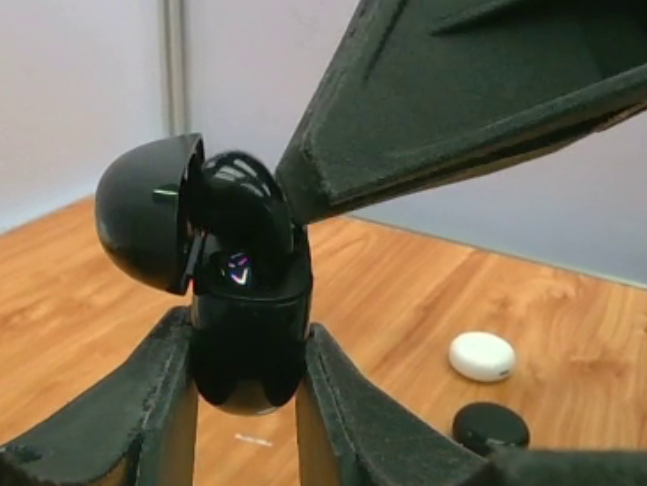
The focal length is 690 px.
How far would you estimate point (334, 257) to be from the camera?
0.721 meters

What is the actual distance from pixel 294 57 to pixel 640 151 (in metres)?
0.412

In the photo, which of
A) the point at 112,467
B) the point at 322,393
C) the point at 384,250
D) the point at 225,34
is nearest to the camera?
the point at 112,467

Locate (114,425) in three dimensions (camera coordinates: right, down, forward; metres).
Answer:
(-0.026, 0.023, 0.083)

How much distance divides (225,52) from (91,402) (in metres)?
0.883

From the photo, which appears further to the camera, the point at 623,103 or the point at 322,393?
the point at 623,103

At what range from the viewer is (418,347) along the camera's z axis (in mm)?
576

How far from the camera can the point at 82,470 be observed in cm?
6.5

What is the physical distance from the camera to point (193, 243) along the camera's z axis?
0.368 ft

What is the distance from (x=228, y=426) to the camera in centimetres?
47.3

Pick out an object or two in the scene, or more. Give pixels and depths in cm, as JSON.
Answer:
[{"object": "open case", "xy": [244, 281], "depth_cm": 11.0}]

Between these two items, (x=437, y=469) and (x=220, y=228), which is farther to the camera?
(x=220, y=228)

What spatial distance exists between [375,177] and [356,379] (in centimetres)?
3.4

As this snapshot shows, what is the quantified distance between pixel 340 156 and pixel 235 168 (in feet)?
0.057

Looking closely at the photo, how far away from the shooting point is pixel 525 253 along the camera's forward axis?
2.734ft

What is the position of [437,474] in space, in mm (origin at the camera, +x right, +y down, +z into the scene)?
(11, 23, 70)

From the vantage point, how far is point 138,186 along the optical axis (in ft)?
0.353

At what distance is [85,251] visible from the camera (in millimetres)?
700
